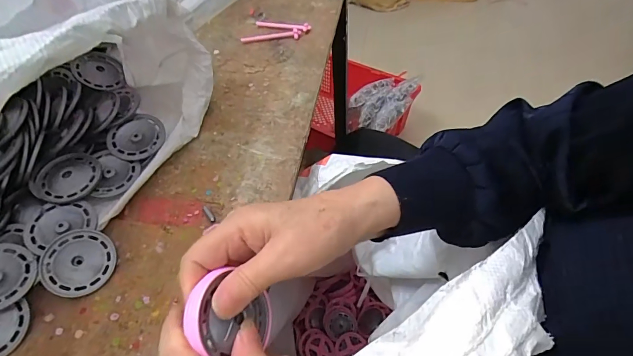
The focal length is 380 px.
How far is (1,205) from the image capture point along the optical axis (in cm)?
35.5

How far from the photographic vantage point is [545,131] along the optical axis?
29.8 centimetres

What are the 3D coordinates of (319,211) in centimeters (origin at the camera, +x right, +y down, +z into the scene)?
(0.2, 2.2, 25.1)

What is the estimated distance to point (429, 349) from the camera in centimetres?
23.6

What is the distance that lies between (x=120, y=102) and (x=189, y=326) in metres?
0.296

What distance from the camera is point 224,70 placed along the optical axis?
51.6 centimetres

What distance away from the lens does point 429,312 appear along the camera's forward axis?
0.244 meters

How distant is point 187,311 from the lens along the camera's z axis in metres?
0.226

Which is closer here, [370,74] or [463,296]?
[463,296]

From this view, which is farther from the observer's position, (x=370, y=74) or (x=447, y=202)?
(x=370, y=74)

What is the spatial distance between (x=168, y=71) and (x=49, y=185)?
181 millimetres

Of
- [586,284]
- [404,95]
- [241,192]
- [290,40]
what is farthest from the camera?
[404,95]

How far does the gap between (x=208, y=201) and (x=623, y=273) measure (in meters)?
0.329

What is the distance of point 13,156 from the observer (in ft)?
1.178

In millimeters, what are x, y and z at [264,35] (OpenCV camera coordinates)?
(-76, -210, 556)

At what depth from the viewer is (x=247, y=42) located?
55.0 centimetres

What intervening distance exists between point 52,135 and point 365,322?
63.4 centimetres

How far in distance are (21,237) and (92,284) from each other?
8.2cm

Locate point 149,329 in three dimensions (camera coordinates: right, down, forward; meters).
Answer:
(-0.134, 0.121, 0.301)

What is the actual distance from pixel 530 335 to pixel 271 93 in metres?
0.371

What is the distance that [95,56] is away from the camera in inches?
17.96

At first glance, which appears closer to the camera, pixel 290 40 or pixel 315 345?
pixel 290 40

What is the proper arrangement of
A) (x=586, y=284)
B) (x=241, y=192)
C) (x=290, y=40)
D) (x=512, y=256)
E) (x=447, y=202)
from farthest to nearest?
(x=290, y=40) → (x=241, y=192) → (x=447, y=202) → (x=512, y=256) → (x=586, y=284)
